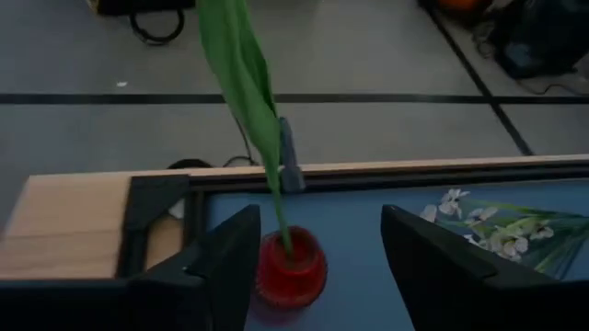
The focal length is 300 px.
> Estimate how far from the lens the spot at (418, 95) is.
1.94m
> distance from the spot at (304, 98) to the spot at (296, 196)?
1.52m
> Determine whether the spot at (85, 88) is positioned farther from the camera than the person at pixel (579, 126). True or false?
There isn't a person in this view.
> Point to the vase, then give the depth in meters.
(290, 269), 0.20m
